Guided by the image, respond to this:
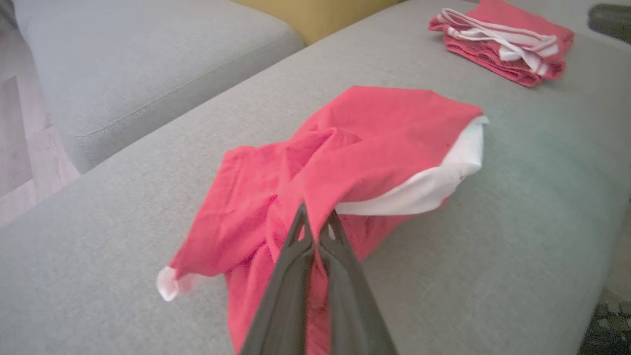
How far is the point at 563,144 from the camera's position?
257 mm

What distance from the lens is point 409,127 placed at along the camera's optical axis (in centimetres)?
18.1

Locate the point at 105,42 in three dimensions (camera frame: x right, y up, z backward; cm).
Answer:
(-48.7, 33.8, -52.9)

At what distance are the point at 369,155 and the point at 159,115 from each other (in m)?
0.455

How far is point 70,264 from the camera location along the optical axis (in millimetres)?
213

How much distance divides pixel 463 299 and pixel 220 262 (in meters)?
0.180

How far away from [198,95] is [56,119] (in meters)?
0.268

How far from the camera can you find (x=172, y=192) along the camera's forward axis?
0.246 meters

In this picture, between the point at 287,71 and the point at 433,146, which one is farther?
the point at 287,71

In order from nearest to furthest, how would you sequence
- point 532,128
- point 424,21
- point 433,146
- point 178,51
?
1. point 433,146
2. point 532,128
3. point 424,21
4. point 178,51

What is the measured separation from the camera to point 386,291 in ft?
0.596

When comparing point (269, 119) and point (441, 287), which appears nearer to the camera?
point (441, 287)

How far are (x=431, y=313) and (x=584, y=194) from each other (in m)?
0.212

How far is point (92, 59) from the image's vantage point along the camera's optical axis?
49.2 centimetres

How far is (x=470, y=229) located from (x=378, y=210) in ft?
0.420

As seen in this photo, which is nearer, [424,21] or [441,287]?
[441,287]

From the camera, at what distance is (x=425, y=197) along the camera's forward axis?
139 millimetres

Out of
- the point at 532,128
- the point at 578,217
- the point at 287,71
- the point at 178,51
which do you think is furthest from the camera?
the point at 178,51

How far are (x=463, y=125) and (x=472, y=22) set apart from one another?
25.3 centimetres

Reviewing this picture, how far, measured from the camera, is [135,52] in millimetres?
487

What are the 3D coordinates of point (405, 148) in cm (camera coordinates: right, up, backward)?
(6.0, 2.7, -15.9)

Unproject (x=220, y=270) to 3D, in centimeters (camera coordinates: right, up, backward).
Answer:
(-6.3, -5.5, -15.9)

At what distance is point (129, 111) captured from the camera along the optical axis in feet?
1.381
